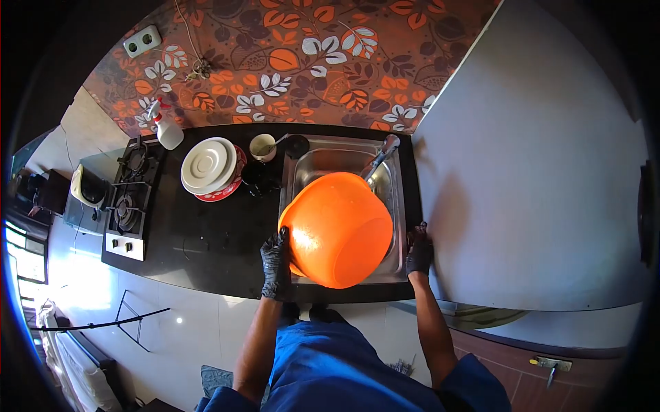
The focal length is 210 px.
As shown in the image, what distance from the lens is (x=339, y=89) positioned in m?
0.570

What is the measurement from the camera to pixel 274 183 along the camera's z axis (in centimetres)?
58.9

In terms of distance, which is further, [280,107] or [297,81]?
[280,107]

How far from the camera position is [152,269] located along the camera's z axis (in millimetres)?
539

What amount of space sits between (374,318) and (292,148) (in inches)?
49.72

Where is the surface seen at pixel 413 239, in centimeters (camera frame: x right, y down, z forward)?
(26.1, 8.2, 63.9)

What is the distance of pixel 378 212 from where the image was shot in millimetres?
394

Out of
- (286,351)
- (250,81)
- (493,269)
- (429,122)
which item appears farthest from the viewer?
(429,122)

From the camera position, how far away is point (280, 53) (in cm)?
43.4

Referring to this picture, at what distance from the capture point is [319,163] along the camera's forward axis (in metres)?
1.530

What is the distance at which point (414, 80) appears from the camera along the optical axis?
503mm

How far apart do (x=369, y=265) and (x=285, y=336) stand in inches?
13.51

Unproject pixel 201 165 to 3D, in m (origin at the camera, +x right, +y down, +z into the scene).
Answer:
(-0.400, -0.148, 0.549)

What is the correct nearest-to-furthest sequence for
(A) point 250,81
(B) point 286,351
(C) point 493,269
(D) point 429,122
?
(C) point 493,269
(B) point 286,351
(A) point 250,81
(D) point 429,122

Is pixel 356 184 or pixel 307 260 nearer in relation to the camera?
pixel 307 260

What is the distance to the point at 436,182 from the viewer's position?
595 millimetres

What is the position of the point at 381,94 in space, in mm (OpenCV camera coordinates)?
(158, -379, 581)

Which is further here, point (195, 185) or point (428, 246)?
point (428, 246)

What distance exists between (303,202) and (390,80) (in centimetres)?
46.1

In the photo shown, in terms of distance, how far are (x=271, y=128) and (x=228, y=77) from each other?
1.167ft

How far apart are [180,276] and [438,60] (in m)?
1.038

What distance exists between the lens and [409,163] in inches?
29.30

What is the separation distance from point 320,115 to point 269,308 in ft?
2.069
